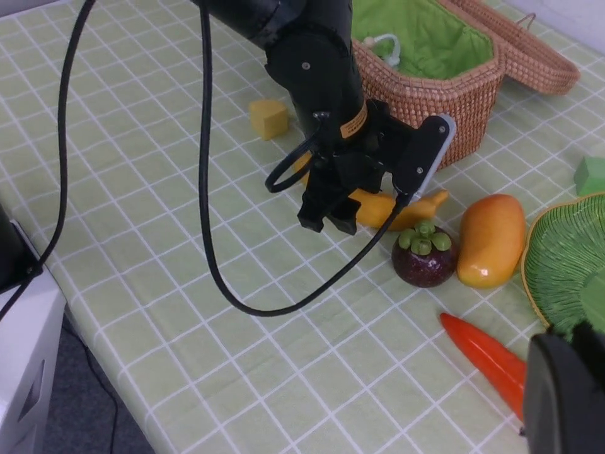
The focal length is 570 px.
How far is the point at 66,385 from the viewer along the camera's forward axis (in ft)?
4.334

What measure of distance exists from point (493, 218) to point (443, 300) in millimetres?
99

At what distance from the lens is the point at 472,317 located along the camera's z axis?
21.78 inches

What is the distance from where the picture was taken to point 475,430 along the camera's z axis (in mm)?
478

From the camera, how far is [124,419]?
1266mm

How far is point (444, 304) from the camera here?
1.847 ft

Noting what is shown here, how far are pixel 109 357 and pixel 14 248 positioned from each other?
14.1cm

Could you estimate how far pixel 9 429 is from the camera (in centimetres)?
52.7

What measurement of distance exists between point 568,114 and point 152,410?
65.0 cm

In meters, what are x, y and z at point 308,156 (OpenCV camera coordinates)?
(0.006, -0.066, 0.540)

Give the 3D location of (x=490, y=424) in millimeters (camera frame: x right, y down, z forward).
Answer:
(162, 170, 482)

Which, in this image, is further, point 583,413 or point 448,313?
point 448,313

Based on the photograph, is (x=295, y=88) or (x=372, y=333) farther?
(x=372, y=333)

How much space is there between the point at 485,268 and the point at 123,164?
0.429 meters

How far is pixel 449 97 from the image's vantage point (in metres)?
0.593

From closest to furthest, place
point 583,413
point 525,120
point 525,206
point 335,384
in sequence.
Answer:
point 583,413
point 335,384
point 525,206
point 525,120

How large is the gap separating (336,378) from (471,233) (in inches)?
7.98

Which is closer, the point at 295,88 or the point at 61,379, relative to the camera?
the point at 295,88

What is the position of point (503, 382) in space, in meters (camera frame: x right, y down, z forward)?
(0.175, 0.135, 0.485)

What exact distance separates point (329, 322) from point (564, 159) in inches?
15.51

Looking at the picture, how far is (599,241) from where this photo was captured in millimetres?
608

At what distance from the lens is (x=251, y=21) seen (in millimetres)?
378

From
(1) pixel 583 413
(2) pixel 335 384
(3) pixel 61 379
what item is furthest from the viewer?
(3) pixel 61 379
